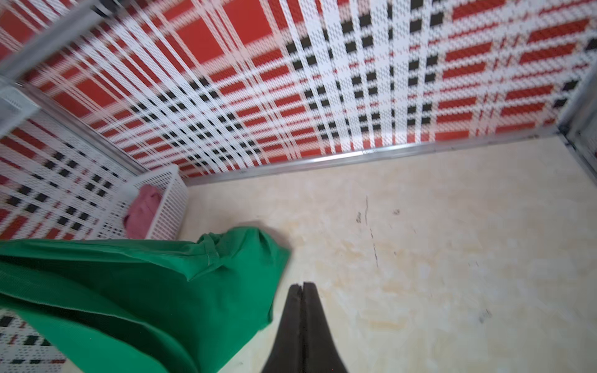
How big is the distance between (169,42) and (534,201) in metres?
0.733

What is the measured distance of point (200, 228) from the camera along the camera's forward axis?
2.000 ft

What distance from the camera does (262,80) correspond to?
1.555 ft

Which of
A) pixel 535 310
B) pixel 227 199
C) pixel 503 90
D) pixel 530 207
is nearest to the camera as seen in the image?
pixel 535 310

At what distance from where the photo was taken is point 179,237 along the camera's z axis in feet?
2.045

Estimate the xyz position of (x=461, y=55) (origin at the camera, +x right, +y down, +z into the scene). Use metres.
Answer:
(0.288, -0.214, 0.377)

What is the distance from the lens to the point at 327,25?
372mm

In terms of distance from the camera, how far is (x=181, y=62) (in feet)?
1.504

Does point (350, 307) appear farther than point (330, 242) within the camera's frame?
No

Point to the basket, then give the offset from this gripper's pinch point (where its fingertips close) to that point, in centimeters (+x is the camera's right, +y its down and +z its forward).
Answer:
(168, 200), offset (-37.8, -0.2, 49.8)

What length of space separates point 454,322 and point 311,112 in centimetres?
46.6

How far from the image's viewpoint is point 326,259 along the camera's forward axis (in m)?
0.428

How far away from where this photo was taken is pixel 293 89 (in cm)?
48.3

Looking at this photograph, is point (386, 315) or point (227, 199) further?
point (227, 199)

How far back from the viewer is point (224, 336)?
0.385 metres

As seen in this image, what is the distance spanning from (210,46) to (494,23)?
1.646 feet

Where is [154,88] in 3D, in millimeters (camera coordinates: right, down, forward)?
(-368, -218, 519)

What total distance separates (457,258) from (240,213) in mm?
494
